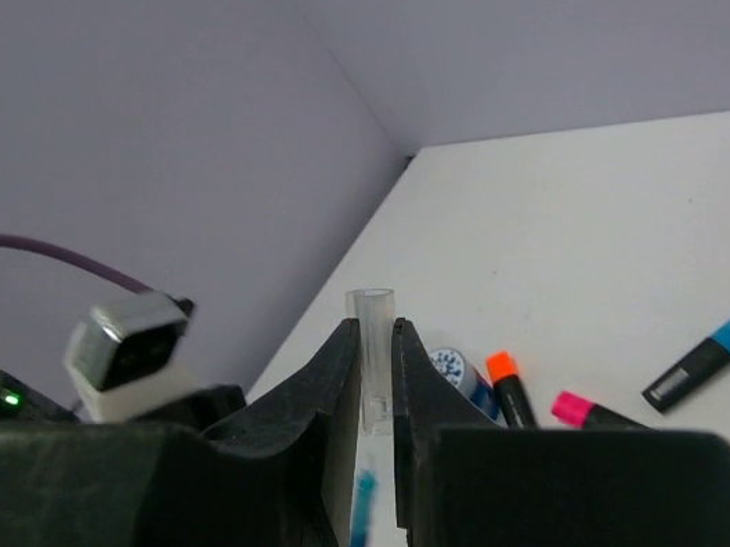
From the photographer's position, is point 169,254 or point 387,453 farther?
point 169,254

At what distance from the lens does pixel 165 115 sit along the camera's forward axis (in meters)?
0.74

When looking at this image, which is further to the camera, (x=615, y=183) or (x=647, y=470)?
(x=615, y=183)

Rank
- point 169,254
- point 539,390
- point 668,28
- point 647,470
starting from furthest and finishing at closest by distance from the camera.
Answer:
point 169,254 > point 668,28 > point 539,390 > point 647,470

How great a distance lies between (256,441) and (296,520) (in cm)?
1.1

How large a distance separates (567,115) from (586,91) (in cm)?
5.2

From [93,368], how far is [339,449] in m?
0.20

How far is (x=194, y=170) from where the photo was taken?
769 millimetres

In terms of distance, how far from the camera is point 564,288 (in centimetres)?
57.3

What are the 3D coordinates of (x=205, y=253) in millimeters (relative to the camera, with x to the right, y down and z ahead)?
(-226, -29, 788)

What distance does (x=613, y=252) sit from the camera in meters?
0.57

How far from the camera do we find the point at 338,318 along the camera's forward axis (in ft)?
2.56

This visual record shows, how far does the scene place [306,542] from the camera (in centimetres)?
7.4

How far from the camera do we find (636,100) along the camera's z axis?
65.4 centimetres

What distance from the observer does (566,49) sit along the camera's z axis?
0.65m

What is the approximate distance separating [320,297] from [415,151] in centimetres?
34.0

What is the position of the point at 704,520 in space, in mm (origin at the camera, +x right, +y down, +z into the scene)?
(19, 14, 30)

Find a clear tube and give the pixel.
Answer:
(375, 352)
